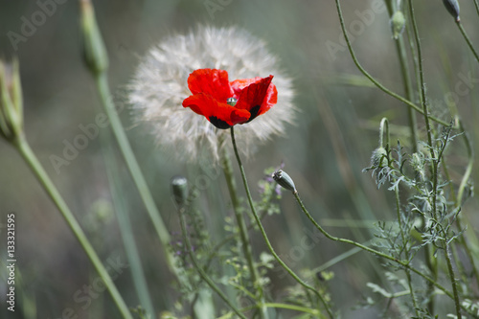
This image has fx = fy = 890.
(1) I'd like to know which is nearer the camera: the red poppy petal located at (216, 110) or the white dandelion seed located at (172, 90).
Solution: The red poppy petal.
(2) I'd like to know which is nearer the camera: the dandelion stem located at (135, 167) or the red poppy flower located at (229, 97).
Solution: The red poppy flower.
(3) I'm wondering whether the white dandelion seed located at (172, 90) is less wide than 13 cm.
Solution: Yes.
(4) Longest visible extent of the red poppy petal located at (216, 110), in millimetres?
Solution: 28 mm.
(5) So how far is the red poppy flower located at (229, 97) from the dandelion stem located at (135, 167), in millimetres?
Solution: 154 mm.
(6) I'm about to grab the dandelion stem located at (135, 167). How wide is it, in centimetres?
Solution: 0.6 cm.
